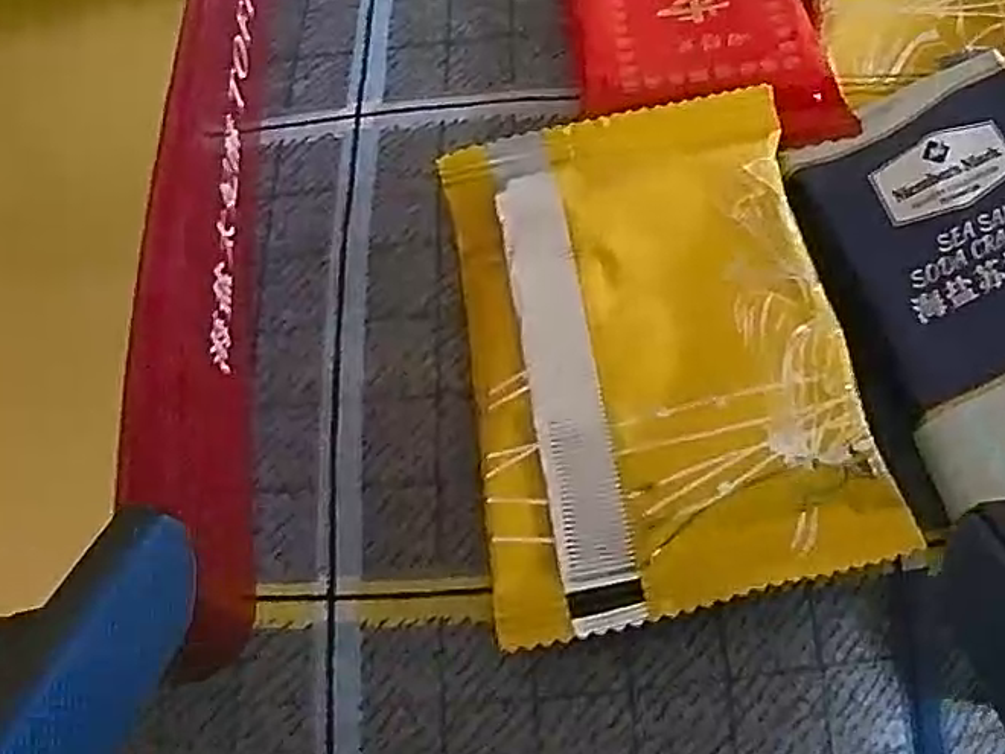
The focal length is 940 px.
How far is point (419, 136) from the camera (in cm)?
21.2
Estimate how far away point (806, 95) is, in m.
0.20
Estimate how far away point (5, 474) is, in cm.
17.2
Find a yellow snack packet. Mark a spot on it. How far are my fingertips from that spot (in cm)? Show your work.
Where the fingertips would meet: at (570, 490), depth ~ 13.1 cm
Yellow snack packet: at (672, 436), depth ~ 15.7 cm
Ahead = object depth - fingertip depth = 15.7 - 13.1 = 2.6 cm
Right of the fingertips ~ 1.7 cm
Down from the fingertips ~ -0.2 cm
Distance = sqrt(ahead**2 + right**2 + down**2) = sqrt(2.6**2 + 1.7**2 + (-0.2)**2) = 3.1 cm
